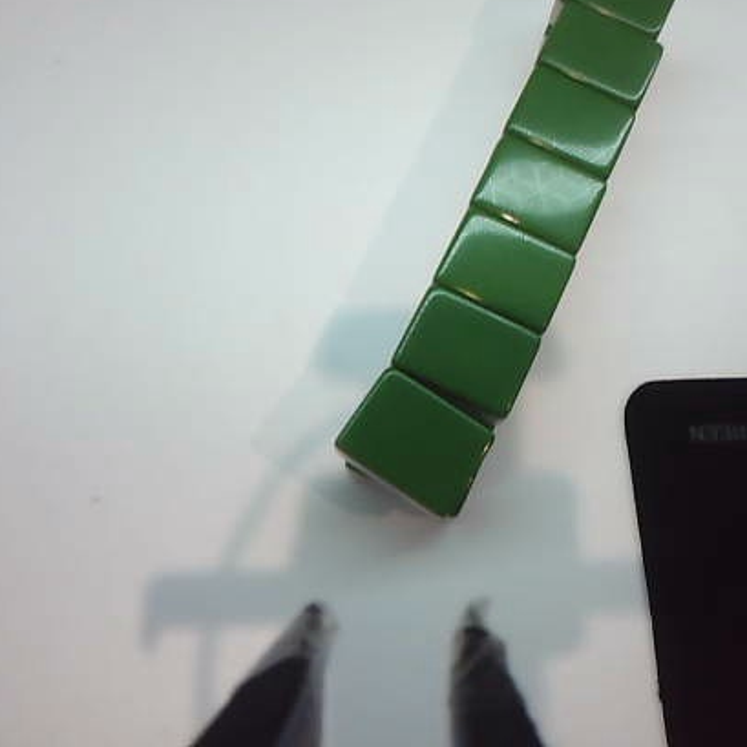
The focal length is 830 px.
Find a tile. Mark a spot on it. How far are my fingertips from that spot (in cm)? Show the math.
Where the fingertips would meet: pixel (389, 643), depth ≈ 9.5 cm
Tile: pixel (404, 437), depth ≈ 27.0 cm
Forward = object depth - fingertip depth = 27.0 - 9.5 = 17.5 cm
Right of the fingertips ≈ -1.2 cm
Down from the fingertips ≈ 0.3 cm
Straight-line distance = √(forward² + right² + down²) = √(17.5² + (-1.2)² + 0.3²) = 17.5 cm
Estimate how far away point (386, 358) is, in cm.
32.2
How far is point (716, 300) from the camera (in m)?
0.350
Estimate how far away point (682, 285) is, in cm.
35.0
